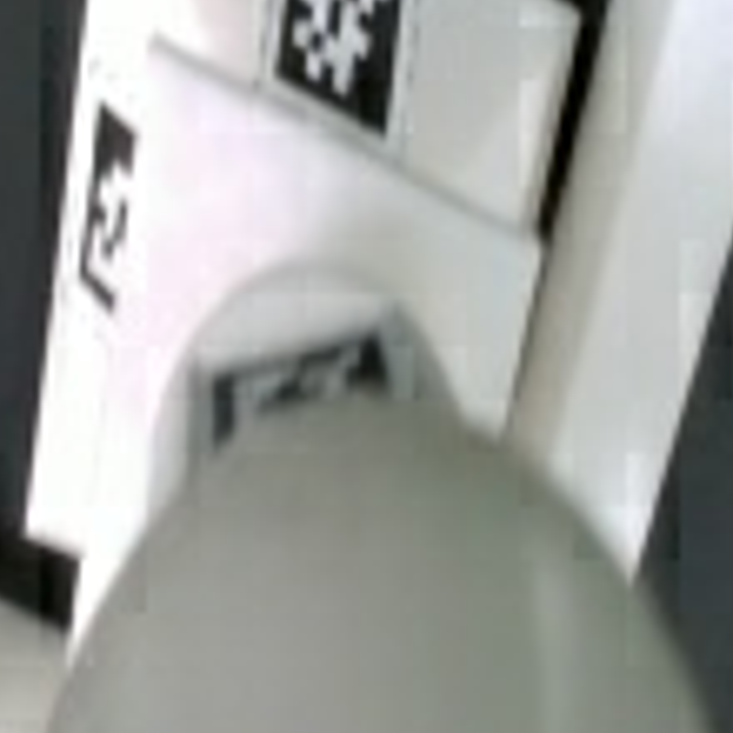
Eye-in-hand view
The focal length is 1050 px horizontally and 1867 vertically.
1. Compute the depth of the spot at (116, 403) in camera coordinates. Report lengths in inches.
5.9 inches, roughly.
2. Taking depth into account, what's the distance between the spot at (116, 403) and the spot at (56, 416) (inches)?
I'd say 2.3 inches.
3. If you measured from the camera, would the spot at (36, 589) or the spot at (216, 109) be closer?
the spot at (216, 109)
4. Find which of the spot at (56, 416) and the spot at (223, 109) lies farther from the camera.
I think the spot at (56, 416).
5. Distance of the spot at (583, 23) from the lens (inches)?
That's 8.1 inches.
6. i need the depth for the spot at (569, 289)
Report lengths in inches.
It's roughly 7.6 inches from the lens.
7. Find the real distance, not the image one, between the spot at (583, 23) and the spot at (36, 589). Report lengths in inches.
That's roughly 5.0 inches.
